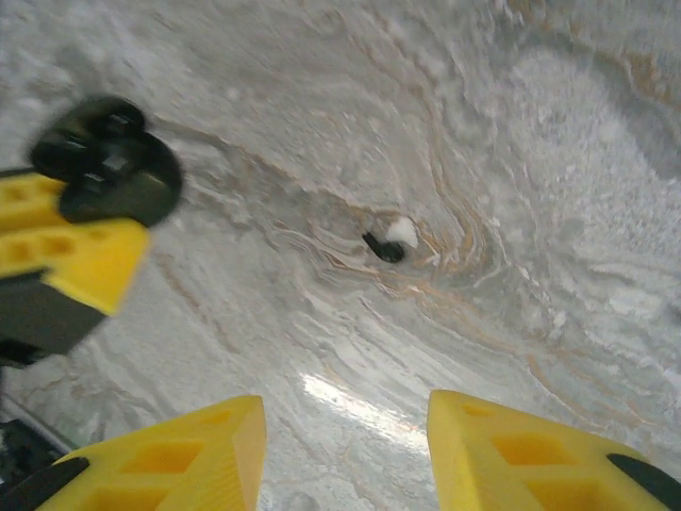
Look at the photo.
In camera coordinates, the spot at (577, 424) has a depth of 23.0cm.
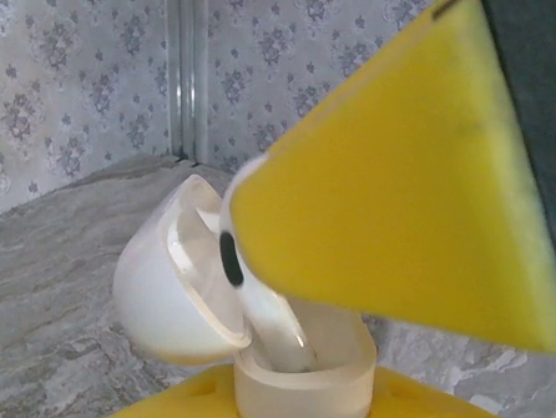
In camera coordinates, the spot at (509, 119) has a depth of 4.1cm.
